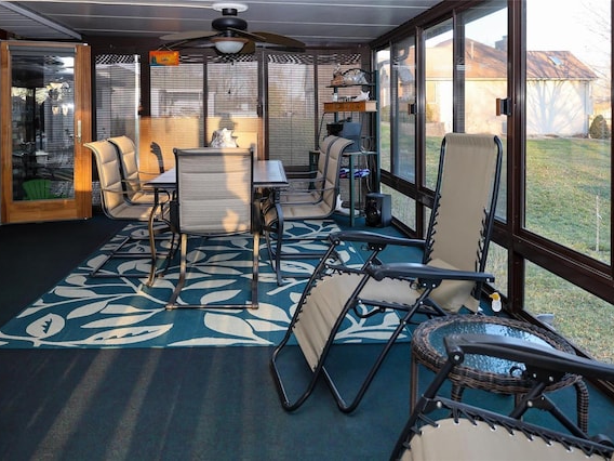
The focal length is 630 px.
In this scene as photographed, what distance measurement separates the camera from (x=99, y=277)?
500 centimetres

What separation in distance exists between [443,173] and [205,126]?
19.3ft

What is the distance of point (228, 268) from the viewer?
5348mm

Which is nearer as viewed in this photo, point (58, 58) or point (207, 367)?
point (207, 367)

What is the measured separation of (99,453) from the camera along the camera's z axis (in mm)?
2347

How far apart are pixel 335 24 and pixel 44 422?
5624 mm

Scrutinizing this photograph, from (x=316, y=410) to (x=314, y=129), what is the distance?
6.64 meters

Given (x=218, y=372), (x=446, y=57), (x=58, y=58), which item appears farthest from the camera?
(x=58, y=58)

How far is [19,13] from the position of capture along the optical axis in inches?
244

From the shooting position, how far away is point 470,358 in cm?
212

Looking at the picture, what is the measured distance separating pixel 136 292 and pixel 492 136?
2831mm

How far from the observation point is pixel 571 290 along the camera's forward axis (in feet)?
11.2

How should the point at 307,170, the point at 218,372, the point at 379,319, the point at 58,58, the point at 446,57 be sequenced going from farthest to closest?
the point at 307,170, the point at 58,58, the point at 446,57, the point at 379,319, the point at 218,372

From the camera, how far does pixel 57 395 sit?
284 centimetres

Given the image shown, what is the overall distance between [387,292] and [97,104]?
6647 millimetres

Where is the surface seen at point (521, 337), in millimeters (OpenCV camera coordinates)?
(768, 381, 2271)

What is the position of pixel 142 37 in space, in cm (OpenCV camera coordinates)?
(-220, -257, 837)

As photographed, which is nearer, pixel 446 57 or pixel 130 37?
pixel 446 57

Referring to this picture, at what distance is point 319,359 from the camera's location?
268cm

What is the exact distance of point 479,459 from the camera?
1441 mm

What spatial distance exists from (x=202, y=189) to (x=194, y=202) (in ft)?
0.36

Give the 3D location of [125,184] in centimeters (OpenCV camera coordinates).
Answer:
(-173, -44, 601)
